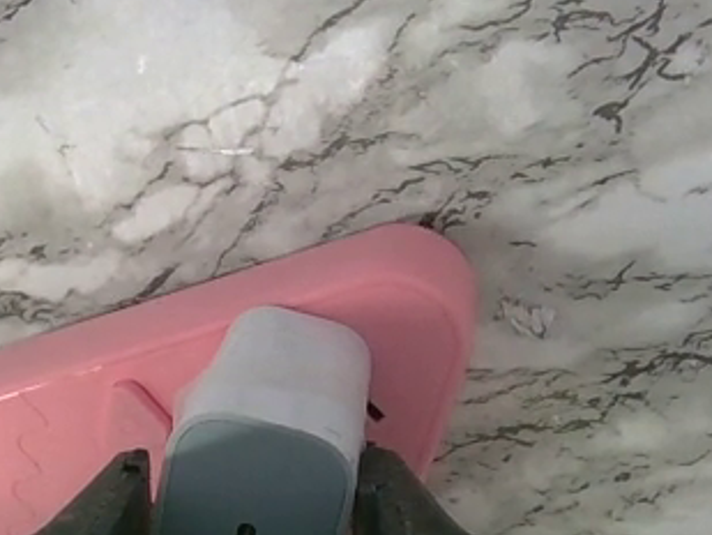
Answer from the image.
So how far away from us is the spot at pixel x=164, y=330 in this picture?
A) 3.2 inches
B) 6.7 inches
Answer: B) 6.7 inches
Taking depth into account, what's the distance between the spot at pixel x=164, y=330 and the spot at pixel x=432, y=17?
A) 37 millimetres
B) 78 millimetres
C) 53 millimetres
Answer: B) 78 millimetres
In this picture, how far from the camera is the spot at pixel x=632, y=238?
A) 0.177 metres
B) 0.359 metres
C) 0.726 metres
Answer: A) 0.177 metres
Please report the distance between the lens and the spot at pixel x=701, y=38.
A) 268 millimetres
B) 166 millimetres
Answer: B) 166 millimetres
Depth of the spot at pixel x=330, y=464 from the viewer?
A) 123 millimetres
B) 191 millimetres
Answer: A) 123 millimetres
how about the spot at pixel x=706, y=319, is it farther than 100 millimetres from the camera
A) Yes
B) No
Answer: A) Yes
